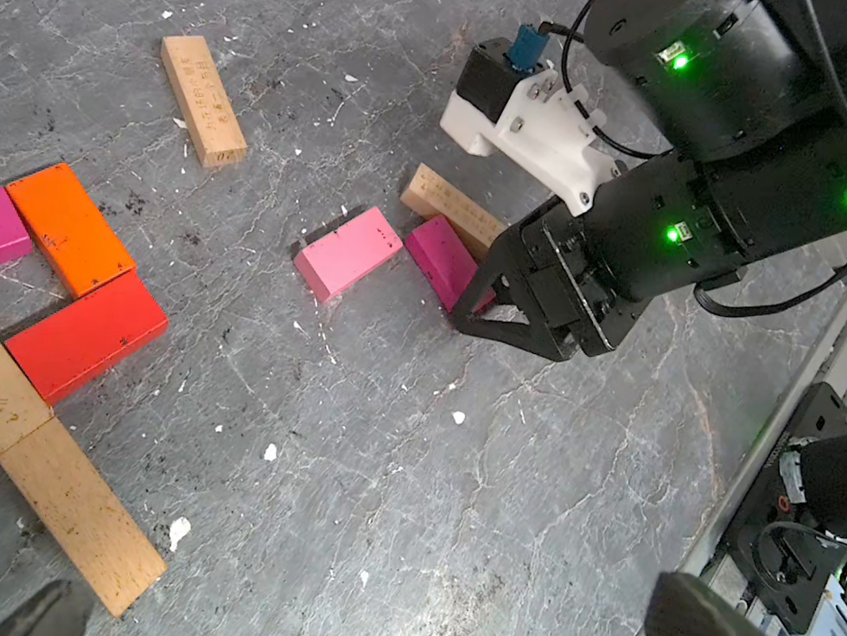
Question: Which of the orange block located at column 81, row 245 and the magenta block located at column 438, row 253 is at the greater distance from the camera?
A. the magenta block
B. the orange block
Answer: A

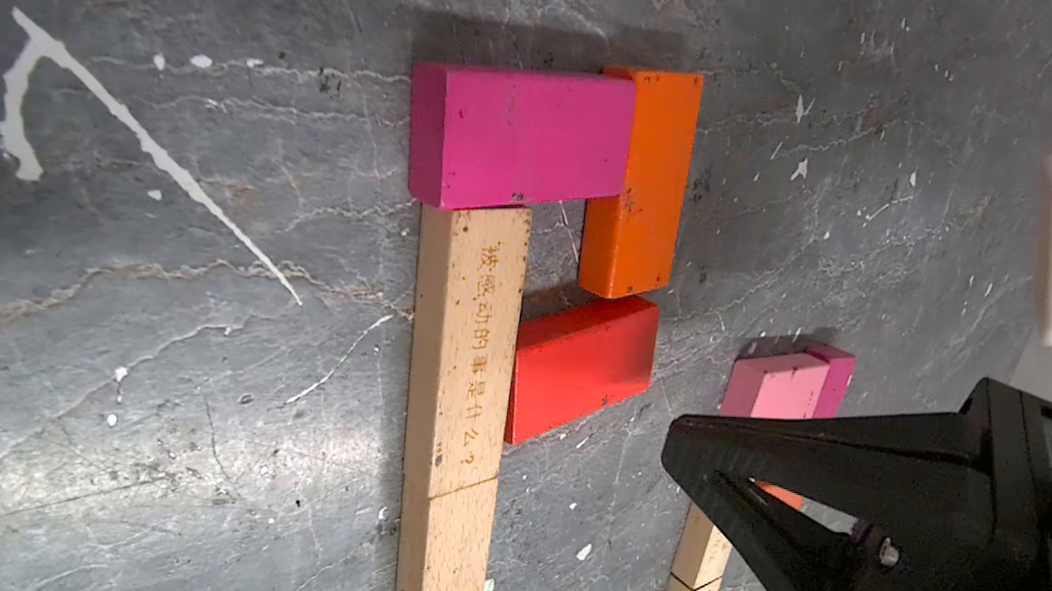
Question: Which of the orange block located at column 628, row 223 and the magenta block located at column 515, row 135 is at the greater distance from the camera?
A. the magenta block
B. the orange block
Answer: B

